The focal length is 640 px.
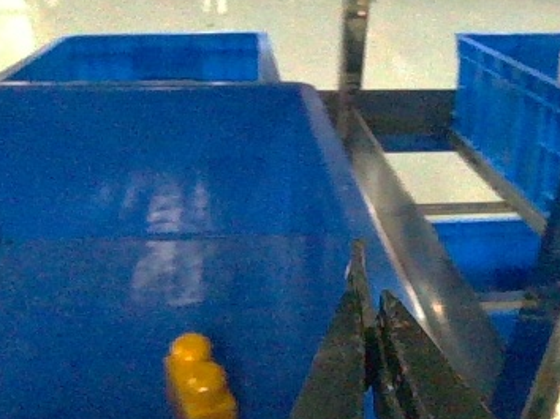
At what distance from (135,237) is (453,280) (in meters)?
0.326

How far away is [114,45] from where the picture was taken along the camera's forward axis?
102.6 centimetres

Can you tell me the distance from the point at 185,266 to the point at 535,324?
364mm

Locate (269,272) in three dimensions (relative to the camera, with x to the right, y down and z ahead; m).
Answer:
(-0.010, 0.060, 0.618)

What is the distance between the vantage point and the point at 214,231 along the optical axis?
677 mm

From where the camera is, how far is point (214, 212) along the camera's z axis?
67.1 centimetres

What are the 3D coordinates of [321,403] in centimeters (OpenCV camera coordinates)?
(0.5, 2.2, 7.5)

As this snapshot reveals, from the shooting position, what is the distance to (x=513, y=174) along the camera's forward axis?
84.8 centimetres

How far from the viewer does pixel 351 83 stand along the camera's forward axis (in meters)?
1.033

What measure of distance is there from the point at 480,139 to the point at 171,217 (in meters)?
0.526

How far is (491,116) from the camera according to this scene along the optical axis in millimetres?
913

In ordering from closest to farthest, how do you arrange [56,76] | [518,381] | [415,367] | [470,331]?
[415,367] → [518,381] → [470,331] → [56,76]

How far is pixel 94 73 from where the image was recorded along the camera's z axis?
1.038m

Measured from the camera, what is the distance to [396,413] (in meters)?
0.086

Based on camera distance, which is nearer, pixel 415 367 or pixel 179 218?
pixel 415 367

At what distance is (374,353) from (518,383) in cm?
32.2

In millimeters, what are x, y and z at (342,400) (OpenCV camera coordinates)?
(7, 22, 75)

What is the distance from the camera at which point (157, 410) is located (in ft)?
1.560

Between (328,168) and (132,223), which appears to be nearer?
(328,168)

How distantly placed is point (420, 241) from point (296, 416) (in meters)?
0.580

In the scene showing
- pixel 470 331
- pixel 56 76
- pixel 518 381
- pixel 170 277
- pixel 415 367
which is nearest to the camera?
pixel 415 367

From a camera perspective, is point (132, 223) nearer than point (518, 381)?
No

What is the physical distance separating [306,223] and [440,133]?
0.606m
